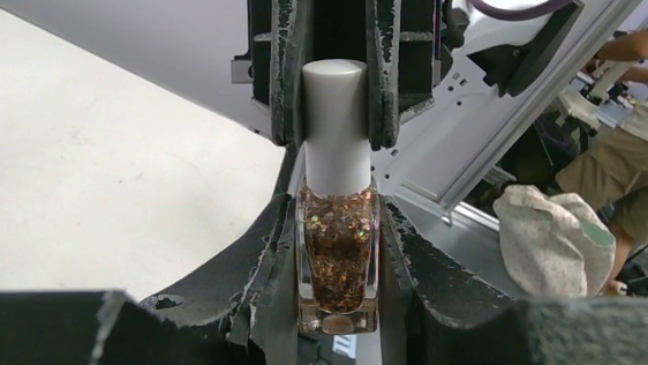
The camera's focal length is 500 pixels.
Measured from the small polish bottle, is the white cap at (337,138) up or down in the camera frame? up
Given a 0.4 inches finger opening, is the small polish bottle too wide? Yep.
